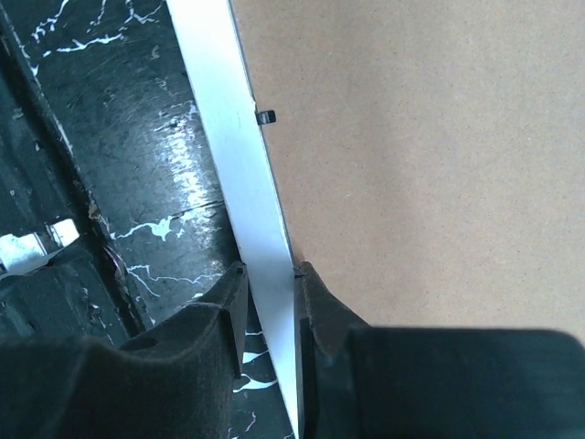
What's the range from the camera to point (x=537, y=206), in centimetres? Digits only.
15.2
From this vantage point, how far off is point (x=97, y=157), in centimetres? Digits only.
17.0
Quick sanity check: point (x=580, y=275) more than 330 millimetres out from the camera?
Nope
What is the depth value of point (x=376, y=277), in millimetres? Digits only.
156
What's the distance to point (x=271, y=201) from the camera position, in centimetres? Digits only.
13.9
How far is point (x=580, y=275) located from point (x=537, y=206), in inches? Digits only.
1.5
